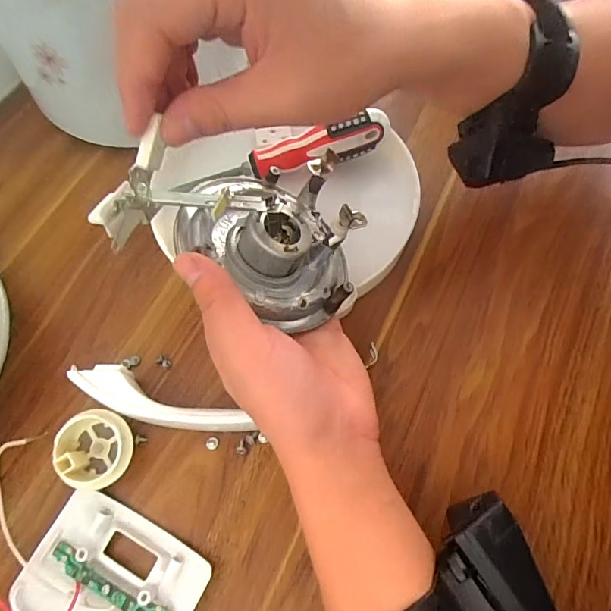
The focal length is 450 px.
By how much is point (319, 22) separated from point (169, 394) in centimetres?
24.2

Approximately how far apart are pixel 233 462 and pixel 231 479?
0.033 feet

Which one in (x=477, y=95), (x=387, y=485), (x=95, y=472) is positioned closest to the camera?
(x=387, y=485)

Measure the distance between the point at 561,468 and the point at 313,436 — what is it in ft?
0.588

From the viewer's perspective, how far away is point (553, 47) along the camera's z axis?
0.802 feet

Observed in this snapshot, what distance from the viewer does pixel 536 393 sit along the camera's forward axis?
0.988 feet

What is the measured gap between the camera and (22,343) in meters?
0.332

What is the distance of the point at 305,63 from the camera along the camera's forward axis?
0.188 m

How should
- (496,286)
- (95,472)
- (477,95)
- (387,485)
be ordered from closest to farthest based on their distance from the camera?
1. (387,485)
2. (477,95)
3. (95,472)
4. (496,286)

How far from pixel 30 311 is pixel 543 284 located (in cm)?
38.6

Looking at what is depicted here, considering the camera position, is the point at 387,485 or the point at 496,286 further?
the point at 496,286

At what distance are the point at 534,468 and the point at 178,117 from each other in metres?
0.286

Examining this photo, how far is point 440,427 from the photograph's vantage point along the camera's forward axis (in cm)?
29.7

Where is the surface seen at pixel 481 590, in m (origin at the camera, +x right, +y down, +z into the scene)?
(0.082, 0.132, 0.209)

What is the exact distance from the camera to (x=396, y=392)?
12.04 inches

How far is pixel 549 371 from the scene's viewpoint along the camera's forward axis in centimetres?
30.6

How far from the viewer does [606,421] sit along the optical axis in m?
0.293

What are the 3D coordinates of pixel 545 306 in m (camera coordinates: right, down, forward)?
(0.175, 0.001, 0.329)

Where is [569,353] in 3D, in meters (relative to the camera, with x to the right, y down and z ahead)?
(0.182, 0.033, 0.311)

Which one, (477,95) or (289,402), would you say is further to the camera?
(477,95)

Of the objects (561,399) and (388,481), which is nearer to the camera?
(388,481)

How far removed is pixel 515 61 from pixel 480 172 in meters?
0.059

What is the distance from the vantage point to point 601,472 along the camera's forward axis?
0.283 meters
